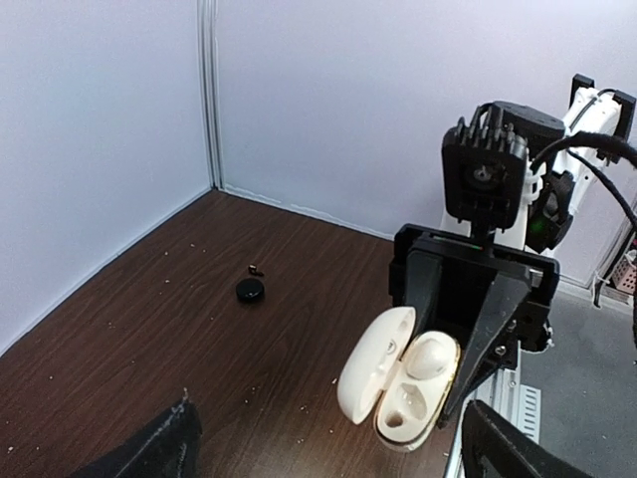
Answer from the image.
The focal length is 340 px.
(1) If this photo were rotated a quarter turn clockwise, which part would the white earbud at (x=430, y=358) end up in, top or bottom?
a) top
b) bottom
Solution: b
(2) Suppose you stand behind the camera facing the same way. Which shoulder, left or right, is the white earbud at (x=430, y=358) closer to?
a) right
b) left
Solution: a
